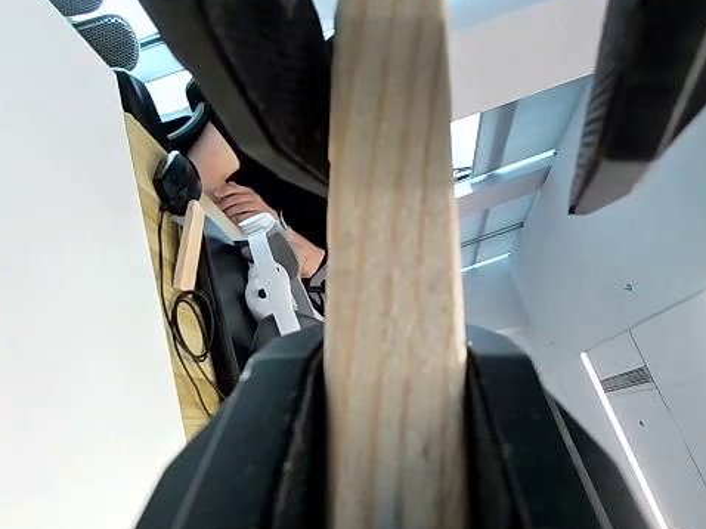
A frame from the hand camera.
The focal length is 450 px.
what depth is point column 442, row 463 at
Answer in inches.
It's 2.5 inches away.
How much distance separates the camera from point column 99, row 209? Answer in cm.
It's roughly 41.4 centimetres from the lens.
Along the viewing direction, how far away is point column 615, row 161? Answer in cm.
I'd estimate 7.1 centimetres.
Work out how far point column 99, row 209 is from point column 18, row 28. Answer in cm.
Estimated: 15.4 centimetres.
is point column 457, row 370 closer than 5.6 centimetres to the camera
No
